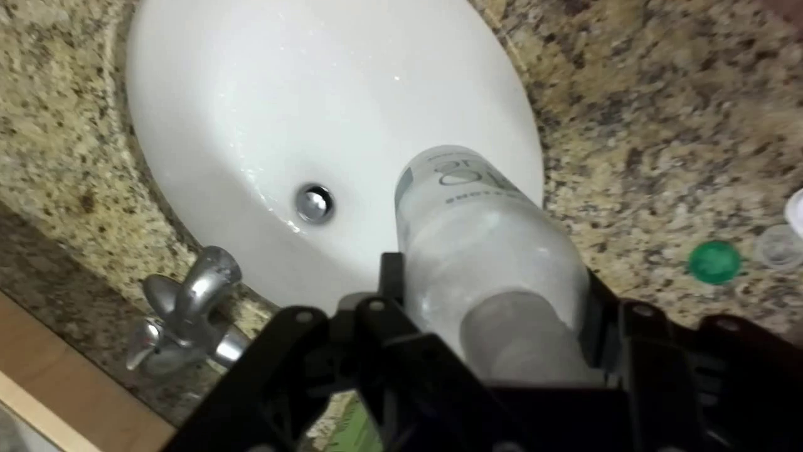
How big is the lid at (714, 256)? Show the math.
True size ≈ 3.5 cm
Opposite edges: (714, 240), (714, 284)
Size in pixels = 284 - 240 = 44 px
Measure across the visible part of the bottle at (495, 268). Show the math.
True size ≈ 5.5 cm
Opposite edges: (404, 277), (581, 260)
Size in pixels = sqrt((581 - 404)^2 + (277 - 260)^2) = 178 px
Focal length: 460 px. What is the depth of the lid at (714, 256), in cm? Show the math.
Depth = focal length * true size / size in pixels = 460 * 3.5 / 44 = 36.6 cm
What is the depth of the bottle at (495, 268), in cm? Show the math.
Depth = focal length * true size / size in pixels = 460 * 5.5 / 178 = 14.2 cm
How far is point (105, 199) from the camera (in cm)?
48.0
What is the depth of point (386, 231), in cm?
43.0
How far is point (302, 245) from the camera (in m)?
0.47
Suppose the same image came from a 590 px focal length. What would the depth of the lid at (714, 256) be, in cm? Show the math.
Depth = focal length * true size / size in pixels = 590 * 3.5 / 44 = 46.9 cm
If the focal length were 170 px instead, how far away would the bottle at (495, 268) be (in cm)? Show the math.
Depth = focal length * true size / size in pixels = 170 * 5.5 / 178 = 5.3 cm
